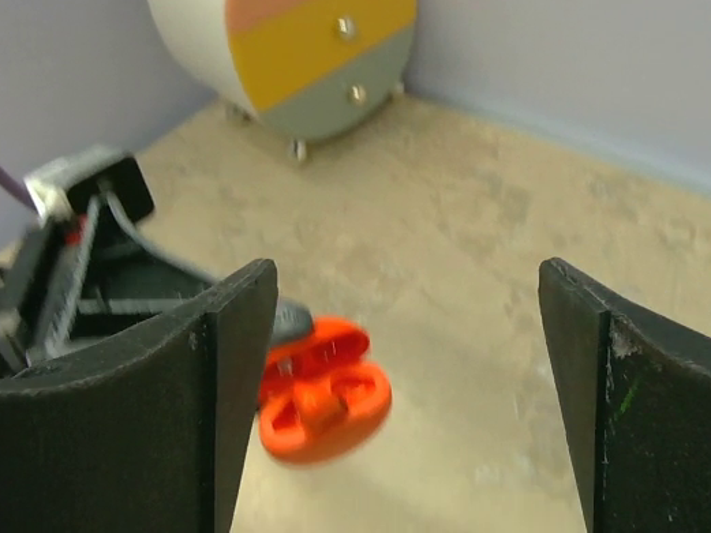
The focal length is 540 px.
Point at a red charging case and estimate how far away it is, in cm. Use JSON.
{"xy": [325, 397], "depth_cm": 18.4}
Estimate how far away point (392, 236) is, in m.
0.518
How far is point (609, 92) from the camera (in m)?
0.538
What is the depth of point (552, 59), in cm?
55.5
